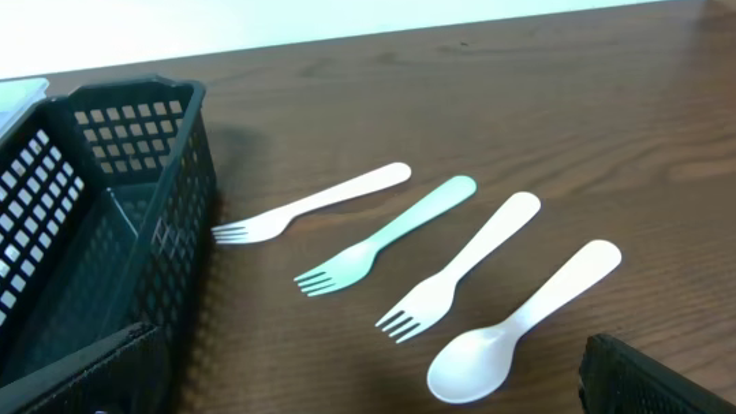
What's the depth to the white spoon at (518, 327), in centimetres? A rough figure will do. ~25 centimetres
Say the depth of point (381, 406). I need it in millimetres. ~229 millimetres
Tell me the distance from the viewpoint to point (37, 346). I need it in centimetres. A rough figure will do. ~27 centimetres
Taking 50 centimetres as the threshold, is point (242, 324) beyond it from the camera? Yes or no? no
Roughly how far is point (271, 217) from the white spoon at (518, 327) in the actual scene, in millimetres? ~188 millimetres
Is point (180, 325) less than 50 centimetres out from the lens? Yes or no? yes
